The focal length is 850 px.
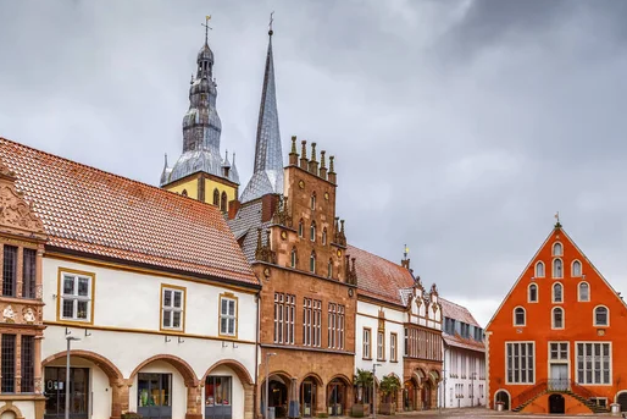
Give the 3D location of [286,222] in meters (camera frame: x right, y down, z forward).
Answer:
(-1.56, 0.77, 48.49)

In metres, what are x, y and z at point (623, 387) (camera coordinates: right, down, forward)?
(23.13, 13.27, 63.20)

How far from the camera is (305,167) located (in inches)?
2025

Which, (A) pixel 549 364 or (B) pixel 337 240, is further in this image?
(A) pixel 549 364

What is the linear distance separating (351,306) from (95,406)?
21.8 metres

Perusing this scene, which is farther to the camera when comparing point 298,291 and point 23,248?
point 298,291

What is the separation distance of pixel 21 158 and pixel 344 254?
925 inches

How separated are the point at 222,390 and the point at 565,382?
32.9m

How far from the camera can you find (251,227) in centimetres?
4921

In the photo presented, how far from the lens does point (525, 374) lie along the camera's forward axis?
66.9m

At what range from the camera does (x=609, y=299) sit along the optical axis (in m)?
65.1

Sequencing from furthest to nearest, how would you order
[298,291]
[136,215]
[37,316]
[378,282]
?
[378,282] > [298,291] > [136,215] > [37,316]

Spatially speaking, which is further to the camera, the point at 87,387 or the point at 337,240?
the point at 337,240

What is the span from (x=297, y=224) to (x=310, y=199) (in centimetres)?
253

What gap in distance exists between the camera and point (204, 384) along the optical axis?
41.0 m

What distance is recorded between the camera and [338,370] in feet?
169

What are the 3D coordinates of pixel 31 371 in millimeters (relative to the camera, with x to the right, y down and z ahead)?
(-10370, 5958, 31156)

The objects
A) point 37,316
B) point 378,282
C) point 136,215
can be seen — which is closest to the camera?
point 37,316

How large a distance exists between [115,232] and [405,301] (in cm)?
3037

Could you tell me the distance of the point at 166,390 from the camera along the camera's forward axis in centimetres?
3945

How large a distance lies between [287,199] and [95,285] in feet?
54.2

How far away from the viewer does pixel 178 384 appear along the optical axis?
40.0 meters

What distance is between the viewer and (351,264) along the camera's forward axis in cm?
5605
